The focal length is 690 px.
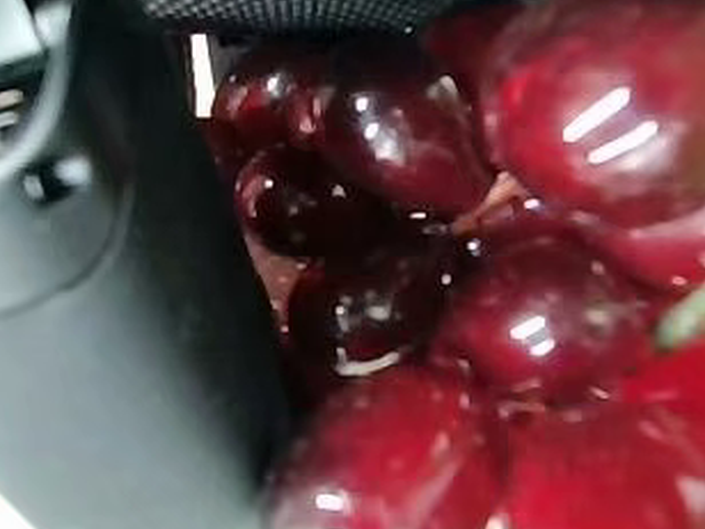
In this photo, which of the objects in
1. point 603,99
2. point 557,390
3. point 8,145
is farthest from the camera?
point 557,390

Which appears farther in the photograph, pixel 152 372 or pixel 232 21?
pixel 232 21

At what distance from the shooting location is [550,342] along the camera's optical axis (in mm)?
88

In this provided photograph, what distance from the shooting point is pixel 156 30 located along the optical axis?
0.061 m

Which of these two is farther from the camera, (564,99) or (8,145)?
(564,99)

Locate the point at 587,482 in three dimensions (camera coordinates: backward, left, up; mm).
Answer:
(-75, -23, -22)

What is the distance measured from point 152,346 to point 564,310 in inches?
2.07

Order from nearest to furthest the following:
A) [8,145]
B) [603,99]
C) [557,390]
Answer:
1. [8,145]
2. [603,99]
3. [557,390]

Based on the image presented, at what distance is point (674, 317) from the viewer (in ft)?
0.300

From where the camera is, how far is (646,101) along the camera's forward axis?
0.064 metres

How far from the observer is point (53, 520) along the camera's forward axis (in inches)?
2.66

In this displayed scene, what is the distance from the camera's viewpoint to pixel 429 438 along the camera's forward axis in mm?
77

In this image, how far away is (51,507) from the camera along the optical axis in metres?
0.066

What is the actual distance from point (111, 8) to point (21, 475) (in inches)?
1.67

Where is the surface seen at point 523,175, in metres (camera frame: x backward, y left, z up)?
(-0.075, -0.017, 0.010)

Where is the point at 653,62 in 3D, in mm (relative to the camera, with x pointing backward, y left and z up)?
(-64, -26, 18)

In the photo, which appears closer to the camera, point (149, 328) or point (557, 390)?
point (149, 328)

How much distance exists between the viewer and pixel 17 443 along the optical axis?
0.058 m

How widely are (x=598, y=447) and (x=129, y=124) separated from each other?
0.191ft

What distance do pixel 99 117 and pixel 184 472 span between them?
0.123 ft

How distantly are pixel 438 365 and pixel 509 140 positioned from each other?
0.098ft

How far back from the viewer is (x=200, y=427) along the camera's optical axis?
0.067 m

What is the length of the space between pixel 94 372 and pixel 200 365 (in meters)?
0.011
